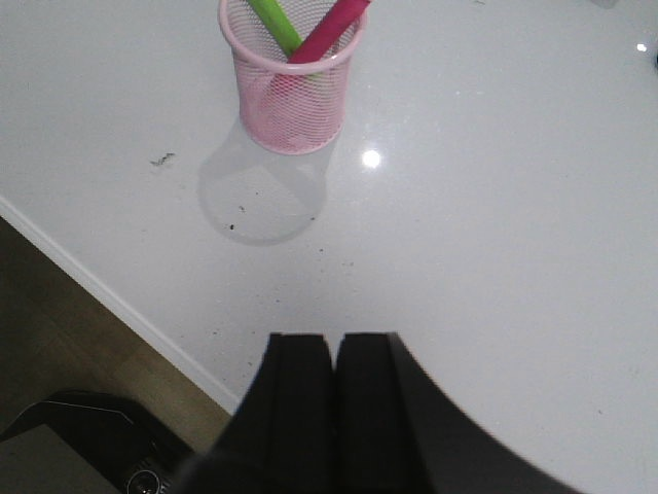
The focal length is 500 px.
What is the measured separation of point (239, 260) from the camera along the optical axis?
351 mm

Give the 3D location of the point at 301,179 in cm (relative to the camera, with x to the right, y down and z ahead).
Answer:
(-1.8, -4.2, 38.0)

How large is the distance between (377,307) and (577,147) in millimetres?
215

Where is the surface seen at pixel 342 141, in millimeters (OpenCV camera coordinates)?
(13, -73, 396)

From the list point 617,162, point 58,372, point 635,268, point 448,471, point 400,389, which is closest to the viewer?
point 448,471

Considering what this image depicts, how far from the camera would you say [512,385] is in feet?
1.084

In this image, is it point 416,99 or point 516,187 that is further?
point 416,99

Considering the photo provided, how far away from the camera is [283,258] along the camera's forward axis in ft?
1.161

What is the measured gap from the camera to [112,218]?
0.357 m

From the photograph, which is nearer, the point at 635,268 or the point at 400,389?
the point at 400,389

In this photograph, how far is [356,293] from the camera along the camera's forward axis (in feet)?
1.140

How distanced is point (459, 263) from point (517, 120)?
5.52 inches

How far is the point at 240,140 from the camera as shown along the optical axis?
0.390m

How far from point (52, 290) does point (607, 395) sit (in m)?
1.071

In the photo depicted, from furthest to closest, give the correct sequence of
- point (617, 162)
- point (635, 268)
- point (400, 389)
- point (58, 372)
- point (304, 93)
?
point (58, 372), point (617, 162), point (635, 268), point (304, 93), point (400, 389)

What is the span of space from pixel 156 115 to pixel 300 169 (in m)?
0.119

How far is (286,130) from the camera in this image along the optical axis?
1.171ft

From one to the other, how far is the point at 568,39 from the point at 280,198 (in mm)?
302

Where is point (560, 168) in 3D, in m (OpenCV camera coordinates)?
(0.185, -0.052, 0.401)

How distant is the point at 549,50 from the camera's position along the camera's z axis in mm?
449

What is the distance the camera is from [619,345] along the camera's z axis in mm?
346

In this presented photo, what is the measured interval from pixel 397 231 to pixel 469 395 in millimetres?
121

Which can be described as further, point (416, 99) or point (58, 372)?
point (58, 372)
